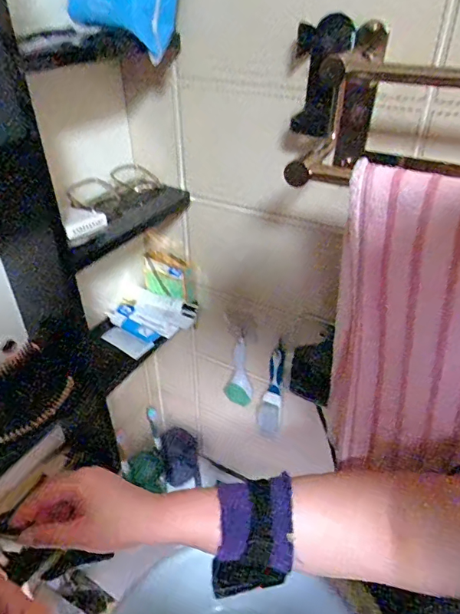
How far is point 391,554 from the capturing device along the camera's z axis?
15.22 inches

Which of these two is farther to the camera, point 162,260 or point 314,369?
point 162,260

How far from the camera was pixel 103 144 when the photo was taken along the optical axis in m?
0.635

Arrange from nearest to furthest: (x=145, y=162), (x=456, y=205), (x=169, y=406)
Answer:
(x=456, y=205), (x=145, y=162), (x=169, y=406)

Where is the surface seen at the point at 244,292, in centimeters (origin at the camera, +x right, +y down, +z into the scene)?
(2.3, -2.2, 68.1)

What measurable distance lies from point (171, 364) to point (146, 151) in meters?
0.434

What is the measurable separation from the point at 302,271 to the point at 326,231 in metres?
0.077

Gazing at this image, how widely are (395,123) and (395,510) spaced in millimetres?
379

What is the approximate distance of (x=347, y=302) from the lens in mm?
396

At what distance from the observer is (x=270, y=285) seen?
0.653 meters

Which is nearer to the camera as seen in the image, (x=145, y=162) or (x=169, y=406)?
(x=145, y=162)

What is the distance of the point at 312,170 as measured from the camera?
1.143 ft

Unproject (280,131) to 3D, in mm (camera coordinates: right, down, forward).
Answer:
(60, -210, 530)

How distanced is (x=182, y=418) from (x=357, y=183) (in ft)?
2.337

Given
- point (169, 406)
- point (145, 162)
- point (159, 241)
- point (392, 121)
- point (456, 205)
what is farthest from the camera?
point (169, 406)

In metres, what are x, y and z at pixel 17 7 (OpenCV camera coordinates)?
(-0.255, -0.358, 0.527)

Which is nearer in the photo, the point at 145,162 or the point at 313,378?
the point at 313,378

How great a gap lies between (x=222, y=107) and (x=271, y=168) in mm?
95

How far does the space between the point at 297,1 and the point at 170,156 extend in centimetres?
25.6

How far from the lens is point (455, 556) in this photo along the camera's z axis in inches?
14.65

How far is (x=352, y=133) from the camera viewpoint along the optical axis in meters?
0.472

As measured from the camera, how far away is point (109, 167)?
646mm

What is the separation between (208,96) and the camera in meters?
0.548
